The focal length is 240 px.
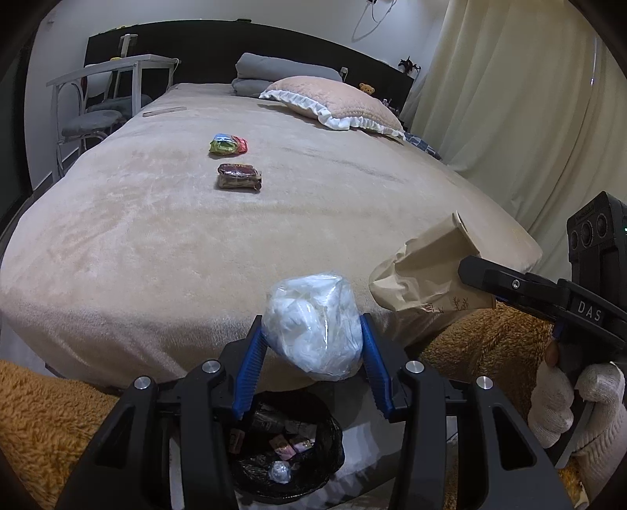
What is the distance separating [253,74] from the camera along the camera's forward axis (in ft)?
3.371

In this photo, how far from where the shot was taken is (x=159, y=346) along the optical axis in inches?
6.07

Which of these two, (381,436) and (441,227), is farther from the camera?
(381,436)

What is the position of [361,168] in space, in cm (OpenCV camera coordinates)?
(10.0, -19.9, 48.4)

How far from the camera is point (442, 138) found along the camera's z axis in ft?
5.361

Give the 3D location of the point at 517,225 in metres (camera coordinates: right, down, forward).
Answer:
(0.886, -0.162, 0.774)

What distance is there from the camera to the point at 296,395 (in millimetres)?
488

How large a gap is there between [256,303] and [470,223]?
1.761 feet

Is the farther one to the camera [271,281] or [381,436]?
[381,436]

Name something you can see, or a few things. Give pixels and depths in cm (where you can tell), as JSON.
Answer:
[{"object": "paper bag", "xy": [427, 275], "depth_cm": 15.0}, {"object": "black-lined trash bin", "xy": [286, 451], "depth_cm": 41.6}, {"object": "dark brown wrapper", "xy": [239, 177], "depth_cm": 27.8}, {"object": "crumpled clear plastic bag", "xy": [314, 322]}, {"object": "pink frilled pillow", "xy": [333, 102], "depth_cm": 68.8}, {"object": "beige bedspread", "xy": [157, 235], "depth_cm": 19.3}]

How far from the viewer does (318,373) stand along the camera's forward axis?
83 millimetres

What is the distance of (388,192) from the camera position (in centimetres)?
43.2

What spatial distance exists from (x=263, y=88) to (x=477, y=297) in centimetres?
141.8

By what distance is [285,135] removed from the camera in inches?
20.47

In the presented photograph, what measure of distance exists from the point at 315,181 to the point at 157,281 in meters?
0.284

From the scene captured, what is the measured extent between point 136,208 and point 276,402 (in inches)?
18.99

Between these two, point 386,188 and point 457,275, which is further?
point 386,188

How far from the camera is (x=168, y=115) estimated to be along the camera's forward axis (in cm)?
51.6
